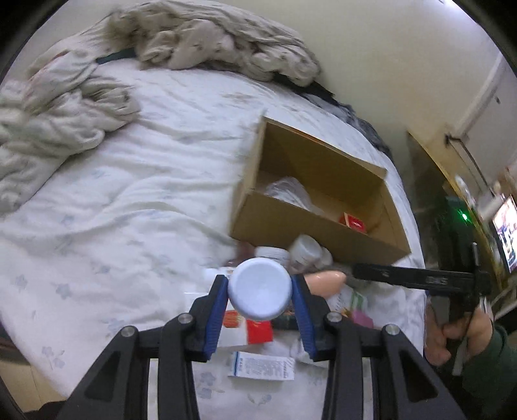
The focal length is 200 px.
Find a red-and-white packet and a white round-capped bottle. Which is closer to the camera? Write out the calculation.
Red-and-white packet: pixel (251, 329), depth ≈ 18.1 cm
White round-capped bottle: pixel (259, 288), depth ≈ 10.9 cm
Depths: 10.9 < 18.1
Answer: white round-capped bottle
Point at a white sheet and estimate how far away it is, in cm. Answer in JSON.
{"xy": [113, 210], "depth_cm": 21.8}
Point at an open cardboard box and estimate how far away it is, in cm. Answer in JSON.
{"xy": [310, 226], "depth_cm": 23.1}
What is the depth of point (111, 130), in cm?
28.7
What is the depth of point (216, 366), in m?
0.165
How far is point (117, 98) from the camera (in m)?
0.267
